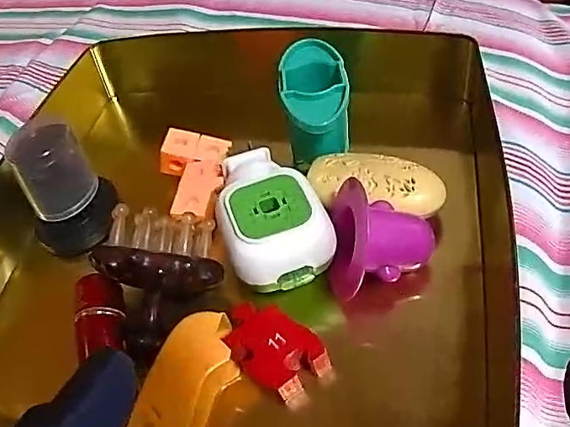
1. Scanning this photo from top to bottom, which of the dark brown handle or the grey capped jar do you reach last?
the dark brown handle
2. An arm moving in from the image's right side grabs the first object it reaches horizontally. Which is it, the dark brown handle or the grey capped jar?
the dark brown handle
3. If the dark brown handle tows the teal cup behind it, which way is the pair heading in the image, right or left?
left
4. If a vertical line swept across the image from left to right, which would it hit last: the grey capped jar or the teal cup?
the teal cup
